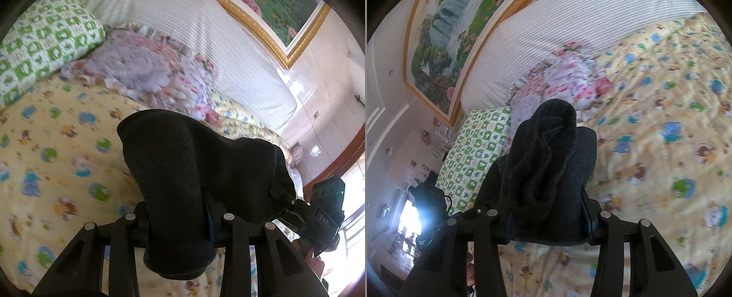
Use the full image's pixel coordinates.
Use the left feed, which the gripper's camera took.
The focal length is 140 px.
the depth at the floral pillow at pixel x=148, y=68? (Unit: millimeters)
296 millimeters
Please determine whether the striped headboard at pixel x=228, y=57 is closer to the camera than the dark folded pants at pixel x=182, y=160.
no
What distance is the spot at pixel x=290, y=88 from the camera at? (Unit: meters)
0.630 meters
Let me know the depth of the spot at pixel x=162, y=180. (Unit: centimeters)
9.2 centimeters
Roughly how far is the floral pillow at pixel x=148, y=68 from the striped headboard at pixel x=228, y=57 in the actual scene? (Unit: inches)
13.8 inches
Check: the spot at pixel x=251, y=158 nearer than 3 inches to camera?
no
